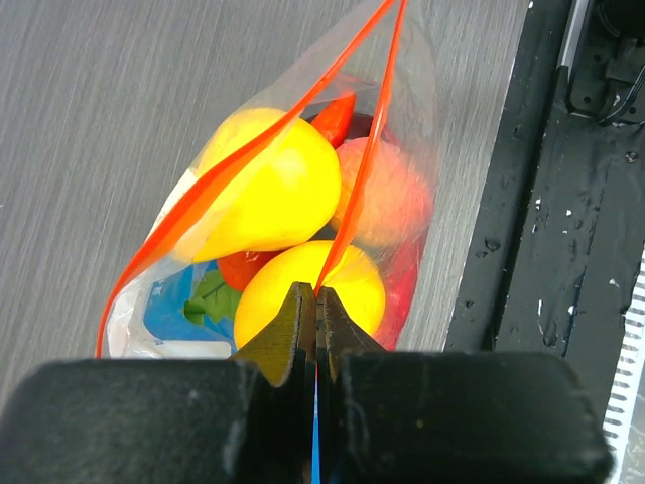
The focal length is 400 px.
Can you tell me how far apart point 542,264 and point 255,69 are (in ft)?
1.05

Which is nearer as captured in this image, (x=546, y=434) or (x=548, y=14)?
(x=546, y=434)

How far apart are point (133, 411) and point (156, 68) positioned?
41.9cm

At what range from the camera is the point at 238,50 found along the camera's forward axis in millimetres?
377

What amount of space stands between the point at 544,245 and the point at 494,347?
10.2cm

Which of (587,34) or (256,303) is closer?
(256,303)

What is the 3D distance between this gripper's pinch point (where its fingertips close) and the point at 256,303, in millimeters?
48

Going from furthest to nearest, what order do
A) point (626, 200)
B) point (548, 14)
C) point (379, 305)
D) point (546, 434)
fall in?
point (548, 14) > point (626, 200) > point (379, 305) > point (546, 434)

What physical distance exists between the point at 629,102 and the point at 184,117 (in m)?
0.41

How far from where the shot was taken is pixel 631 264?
0.34 metres

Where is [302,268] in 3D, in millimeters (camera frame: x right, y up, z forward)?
(-10, -12, 189)

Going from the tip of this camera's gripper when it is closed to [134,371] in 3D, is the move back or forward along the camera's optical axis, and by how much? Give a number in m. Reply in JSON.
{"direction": "back", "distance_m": 0.115}

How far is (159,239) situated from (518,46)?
37.7cm

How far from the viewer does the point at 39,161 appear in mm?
376

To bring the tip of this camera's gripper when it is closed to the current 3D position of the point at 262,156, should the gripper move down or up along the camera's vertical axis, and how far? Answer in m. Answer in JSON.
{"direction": "up", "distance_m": 0.057}

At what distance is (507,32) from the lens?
1.216 ft

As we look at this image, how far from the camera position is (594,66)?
355mm

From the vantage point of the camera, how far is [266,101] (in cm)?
36.7

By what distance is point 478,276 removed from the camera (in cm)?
36.5

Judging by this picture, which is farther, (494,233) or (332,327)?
(494,233)

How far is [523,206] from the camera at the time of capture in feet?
1.19

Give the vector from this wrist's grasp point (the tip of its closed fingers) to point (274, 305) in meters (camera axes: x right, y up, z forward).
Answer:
(-0.019, -0.010, 0.035)

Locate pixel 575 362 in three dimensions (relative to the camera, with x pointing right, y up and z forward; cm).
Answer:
(22.0, -10.3, 34.1)

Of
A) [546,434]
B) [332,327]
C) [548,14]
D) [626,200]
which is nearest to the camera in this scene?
[546,434]

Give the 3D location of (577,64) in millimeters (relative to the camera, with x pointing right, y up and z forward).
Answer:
(232, 164, 357)

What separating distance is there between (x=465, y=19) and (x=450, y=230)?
0.20 metres

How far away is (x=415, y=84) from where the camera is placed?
1.194ft
